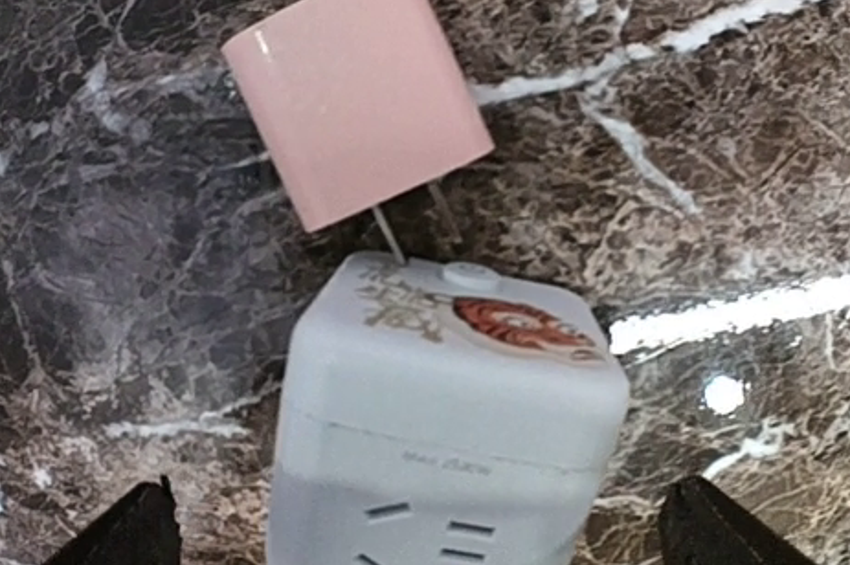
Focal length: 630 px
- Suppose the gripper doesn't move. Would the pink cube adapter at (349, 77) need to move left to come in line with it? (yes/no)
- No
- How do I get the pink cube adapter at (349, 77) to the location of the white cube adapter at (456, 393)? Answer in camera directions: left/right, up/down, forward/back.
- 0.018 m right, 0.052 m down, 0.024 m back
